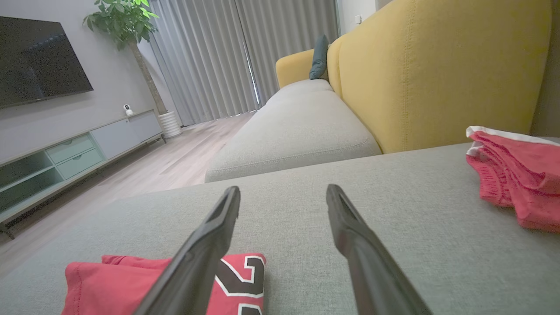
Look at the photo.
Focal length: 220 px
Say the depth of the spot at (134, 165). [m] Round it. Answer in JSON.
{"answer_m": 2.4}
Give the depth of the spot at (79, 118) relative to the camera. [m] Round it. Answer in JSON.
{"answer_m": 2.1}
How far back is the spot at (72, 89) relative to the spot at (469, 217), as seen by the camera (m)? Round it. Answer in JSON.
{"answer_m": 1.9}
Find the difference in distance from the camera, the spot at (187, 20) versus the spot at (254, 301). [m] Round it. Answer in JSON.
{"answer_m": 3.1}
Depth of the spot at (156, 199) from the viewer (m)? Round it. Answer in JSON.
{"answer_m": 0.5}
